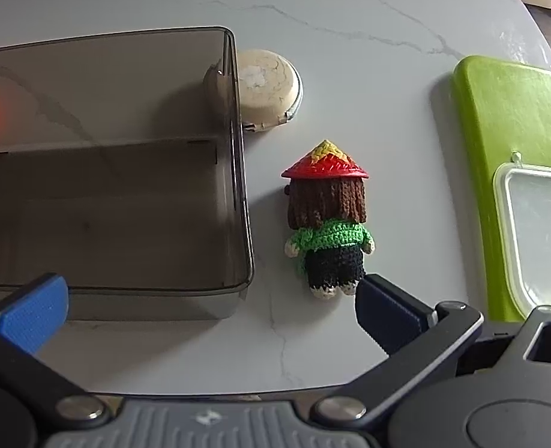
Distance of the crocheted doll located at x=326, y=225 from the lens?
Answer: About 386 millimetres
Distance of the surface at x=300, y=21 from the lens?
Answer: About 537 millimetres
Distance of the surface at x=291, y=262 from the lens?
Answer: About 419 millimetres
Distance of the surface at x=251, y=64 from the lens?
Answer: About 451 millimetres
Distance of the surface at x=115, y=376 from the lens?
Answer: About 364 millimetres
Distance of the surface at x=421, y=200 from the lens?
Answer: About 456 millimetres
